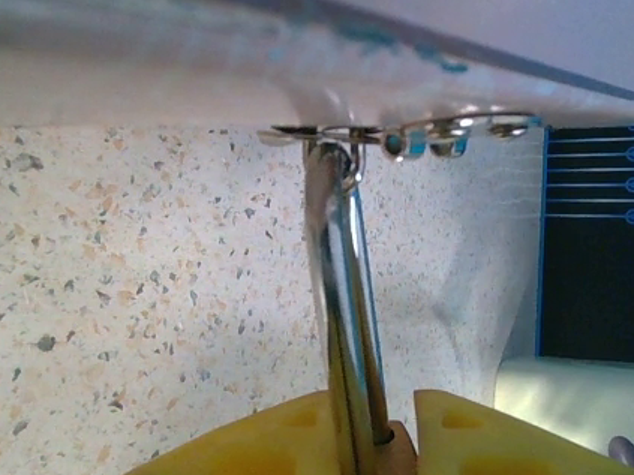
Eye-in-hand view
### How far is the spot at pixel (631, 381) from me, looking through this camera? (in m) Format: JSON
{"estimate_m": 0.399}

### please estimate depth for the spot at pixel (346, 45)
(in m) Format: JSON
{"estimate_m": 0.041}

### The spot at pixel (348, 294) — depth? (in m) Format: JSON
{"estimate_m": 0.065}

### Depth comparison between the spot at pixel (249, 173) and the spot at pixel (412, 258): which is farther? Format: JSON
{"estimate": "spot at pixel (412, 258)"}

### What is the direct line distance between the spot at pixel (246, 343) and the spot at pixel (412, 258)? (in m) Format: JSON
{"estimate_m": 0.135}

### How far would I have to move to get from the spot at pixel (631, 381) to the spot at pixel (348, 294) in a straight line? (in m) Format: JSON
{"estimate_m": 0.411}

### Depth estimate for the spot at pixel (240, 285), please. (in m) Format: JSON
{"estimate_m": 0.178}

